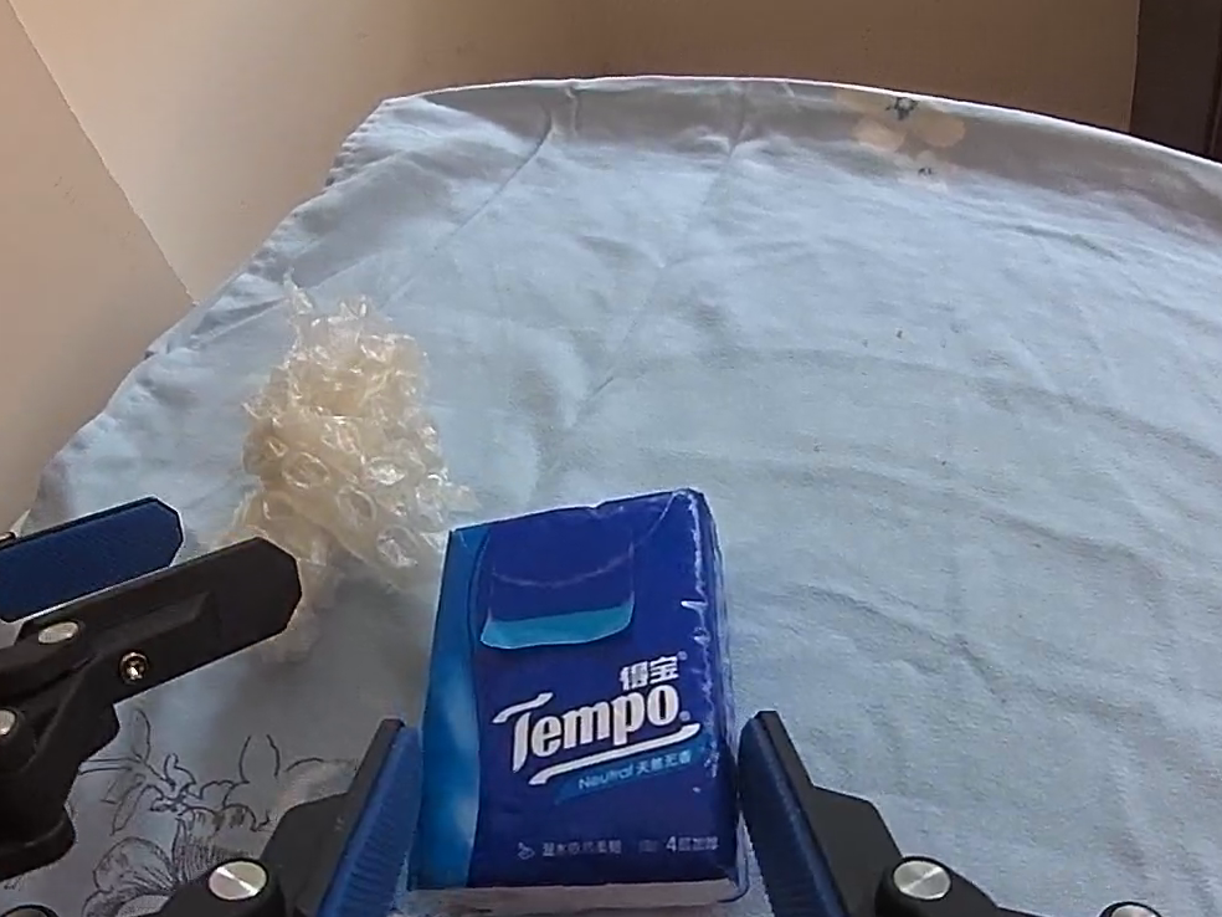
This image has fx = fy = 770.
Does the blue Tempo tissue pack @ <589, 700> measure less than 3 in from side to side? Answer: yes
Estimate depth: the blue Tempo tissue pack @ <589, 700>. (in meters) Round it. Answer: around 0.12 m
